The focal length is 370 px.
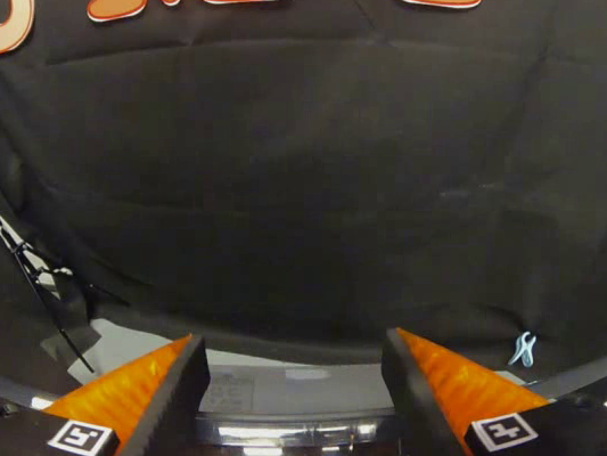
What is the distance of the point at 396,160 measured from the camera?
0.702 meters

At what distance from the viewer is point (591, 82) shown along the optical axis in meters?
0.528

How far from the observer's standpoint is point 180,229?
893 mm

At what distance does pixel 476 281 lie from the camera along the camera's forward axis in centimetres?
91.5

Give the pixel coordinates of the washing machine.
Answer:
(286, 412)

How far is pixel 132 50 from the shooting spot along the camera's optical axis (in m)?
0.572

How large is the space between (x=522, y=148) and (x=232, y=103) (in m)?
0.587

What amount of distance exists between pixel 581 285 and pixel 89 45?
4.428 feet

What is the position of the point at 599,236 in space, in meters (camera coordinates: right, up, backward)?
(0.737, -0.044, -0.715)

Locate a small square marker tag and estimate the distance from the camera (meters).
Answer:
[80, 436], 0.066 meters

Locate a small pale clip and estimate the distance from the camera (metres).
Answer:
(524, 349), 1.032 metres

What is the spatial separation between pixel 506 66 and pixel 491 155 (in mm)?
210

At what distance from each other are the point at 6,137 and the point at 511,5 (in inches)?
49.37

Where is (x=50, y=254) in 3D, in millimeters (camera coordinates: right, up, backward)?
(-929, -134, -1151)

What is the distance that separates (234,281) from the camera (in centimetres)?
100.2

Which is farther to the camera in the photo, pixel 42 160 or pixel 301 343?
pixel 301 343

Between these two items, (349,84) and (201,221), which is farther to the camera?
(201,221)

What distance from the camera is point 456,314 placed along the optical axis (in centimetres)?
101.2

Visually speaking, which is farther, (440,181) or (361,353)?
(361,353)

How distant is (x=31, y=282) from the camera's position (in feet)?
3.444
